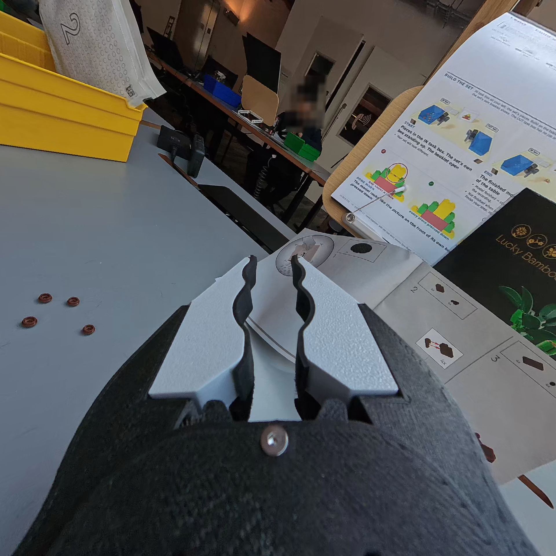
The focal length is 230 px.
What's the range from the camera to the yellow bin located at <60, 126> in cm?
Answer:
approximately 31.3 centimetres
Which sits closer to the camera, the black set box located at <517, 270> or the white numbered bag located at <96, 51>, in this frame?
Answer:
the black set box
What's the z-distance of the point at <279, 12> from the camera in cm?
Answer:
approximately 423.5 centimetres
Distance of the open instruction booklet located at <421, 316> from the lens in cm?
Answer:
approximately 25.0 centimetres
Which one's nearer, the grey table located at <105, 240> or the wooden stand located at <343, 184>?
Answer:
the grey table
